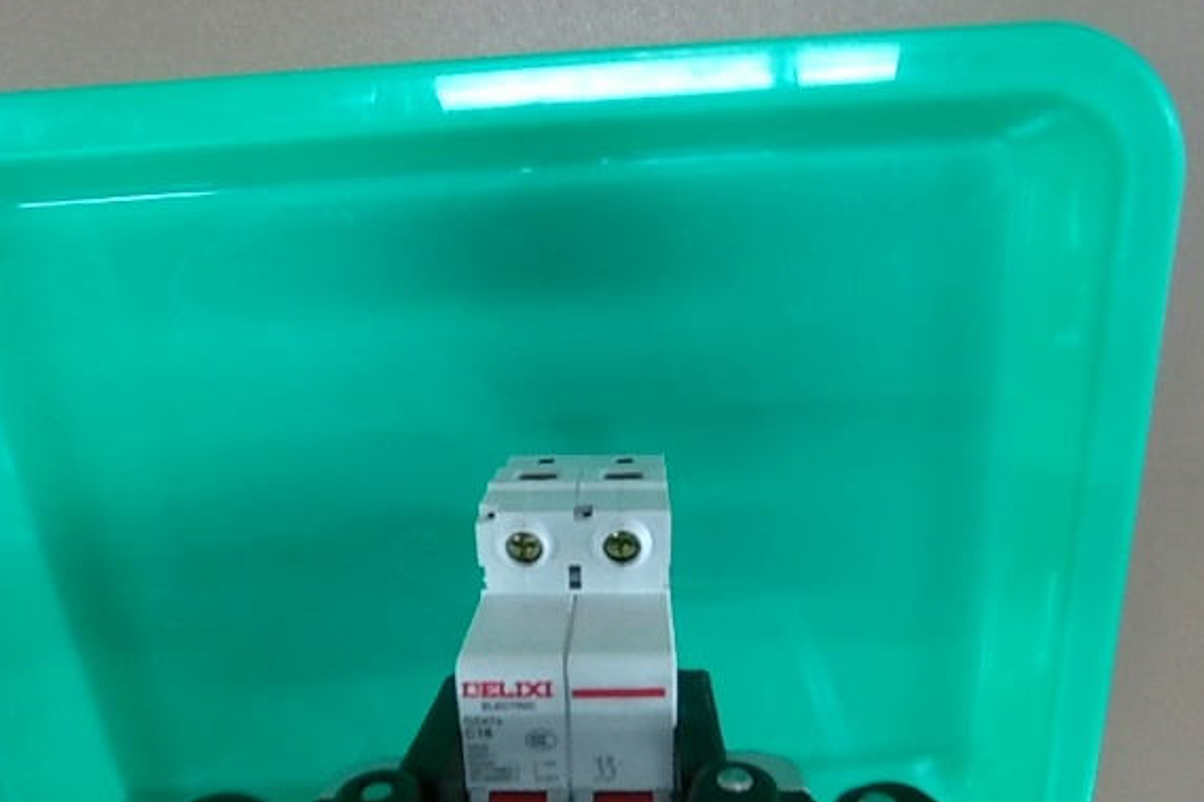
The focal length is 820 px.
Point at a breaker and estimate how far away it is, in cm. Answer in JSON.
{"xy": [566, 669], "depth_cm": 13.6}
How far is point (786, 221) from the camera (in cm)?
21.7
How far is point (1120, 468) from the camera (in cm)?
21.4
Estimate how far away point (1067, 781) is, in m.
0.24
